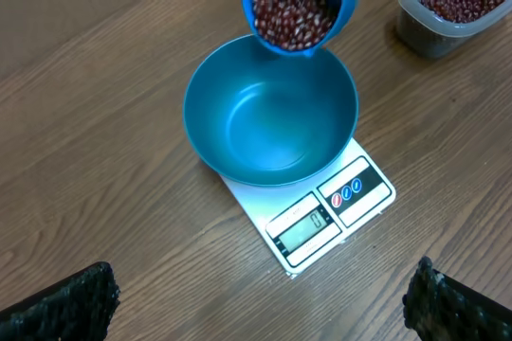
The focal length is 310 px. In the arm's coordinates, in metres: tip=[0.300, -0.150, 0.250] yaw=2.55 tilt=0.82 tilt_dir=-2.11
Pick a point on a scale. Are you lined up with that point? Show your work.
Scale: pixel (306, 214)
Where the gripper would land if lowered vertically: (279, 285)
Error right in the picture ~ 0.032 m
Error up in the picture ~ 0.073 m
Picture right, in the arm's axes = (cos(yaw), sin(yaw)) = (cos(2.55), sin(2.55)) = (-0.830, 0.558)
Picture up, in the arm's axes = (-sin(yaw), cos(yaw)) = (-0.558, -0.830)
Move = error right * picture right + error up * picture up = 0.032 * (-0.830, 0.558) + 0.073 * (-0.558, -0.830) = (-0.067, -0.043) m
Target = tip + move = (0.300, -0.150) + (-0.067, -0.043) = (0.233, -0.193) m
Distance to move = sqrt((-0.067)**2 + (-0.043)**2) = 0.080 m
Lined up (within 0.02 m)? 0.080 >= 0.02, so no
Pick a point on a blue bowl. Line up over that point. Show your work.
Blue bowl: pixel (270, 103)
Where the gripper would land if lowered vertically: (279, 285)
Error right in the picture ~ -0.008 m
Error up in the picture ~ 0.203 m
Picture right, in the arm's axes = (cos(yaw), sin(yaw)) = (cos(2.55), sin(2.55)) = (-0.830, 0.558)
Picture up, in the arm's axes = (-sin(yaw), cos(yaw)) = (-0.558, -0.830)
Move = error right * picture right + error up * picture up = -0.008 * (-0.830, 0.558) + 0.203 * (-0.558, -0.830) = (-0.107, -0.173) m
Target = tip + move = (0.300, -0.150) + (-0.107, -0.173) = (0.193, -0.323) m
Distance to move = sqrt((-0.107)**2 + (-0.173)**2) = 0.203 m
Already lined up (within 0.02 m)? 0.203 >= 0.02, so no
